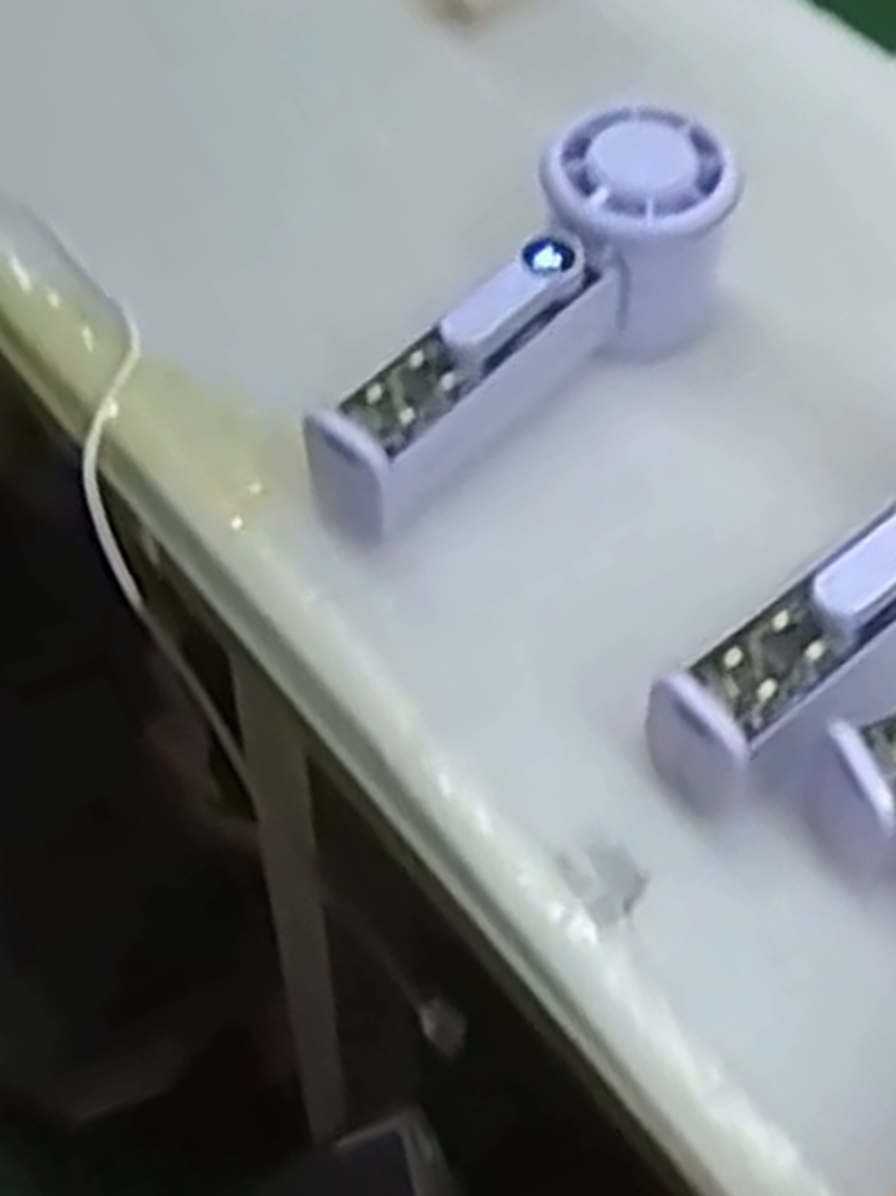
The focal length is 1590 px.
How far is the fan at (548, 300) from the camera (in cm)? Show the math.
Opposite edges: (715, 138), (351, 540)
True span ≈ 15.7 cm
Span in the image = sqrt((715 - 351)^2 + (540 - 138)^2) = 542 px
Distance from the camera = focal length * true span / span in the image = 1590 * 15.7 / 542 = 46.1 cm
